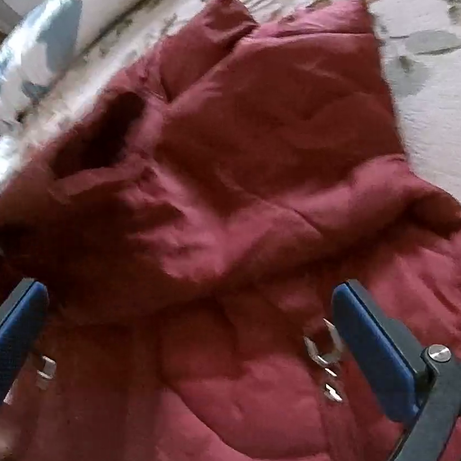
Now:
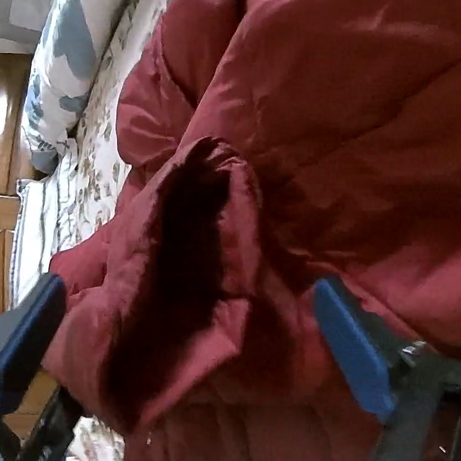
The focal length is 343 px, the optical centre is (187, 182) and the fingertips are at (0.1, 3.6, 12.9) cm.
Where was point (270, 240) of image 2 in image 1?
[215, 176]
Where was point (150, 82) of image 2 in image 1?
[138, 80]
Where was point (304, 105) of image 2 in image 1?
[248, 106]
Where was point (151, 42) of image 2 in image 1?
[146, 55]
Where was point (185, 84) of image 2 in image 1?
[168, 87]
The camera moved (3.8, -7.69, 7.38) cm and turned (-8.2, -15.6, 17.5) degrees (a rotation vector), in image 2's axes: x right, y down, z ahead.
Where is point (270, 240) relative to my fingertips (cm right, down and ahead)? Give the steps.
Match in image 1: (215, 176)
Lens distortion: small
With the camera's turn undone = (215, 176) rotated by (8.2, 15.6, -17.5) degrees = (302, 101)
Disparity in y = 101 − 240 = -139 px
Pixels from centre = 101 − 182 = -81 px
Depth = (focal length × move down − pixels from centre × move ahead) / disparity = (343 × (-7.69) − (-81) × 7.38) / (-139) = (-2637.67 − (-597.78)) / (-139) = -2039.89 / (-139) = 14.7 cm
Right of the camera ≈ 3.7 cm
Down from the camera ≈ 2.6 cm
From the fingertips = (right, down, depth) − fingertips = (3.7, 2.6, 14.7) − (0.1, 3.6, 12.9) = (3.6, -1.0, 1.8) cm
Would the fingertips close on that exact spot? no
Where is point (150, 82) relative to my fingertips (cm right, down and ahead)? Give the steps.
Match in image 1: (138, 80)
Lens distortion: small
With the camera's turn undone = (138, 80) rotated by (8.2, 15.6, -17.5) degrees = (193, 32)
Disparity in y = 32 − 82 = -50 px
Pixels from centre = 32 − 182 = -150 px
Depth = (focal length × move down − pixels from centre × move ahead) / disparity = (343 × (-7.69) − (-150) × 7.38) / (-50) = (-2637.67 − (-1107)) / (-50) = -1530.67 / (-50) = 30.6 cm
Right of the camera ≈ -3.5 cm
Down from the camera ≈ -9.3 cm
From the fingertips = (right, down, depth) − fingertips = (-3.5, -9.3, 30.6) − (0.1, 3.6, 12.9) = (-3.6, -12.9, 17.7) cm
Would the fingertips close on that exact spot? no
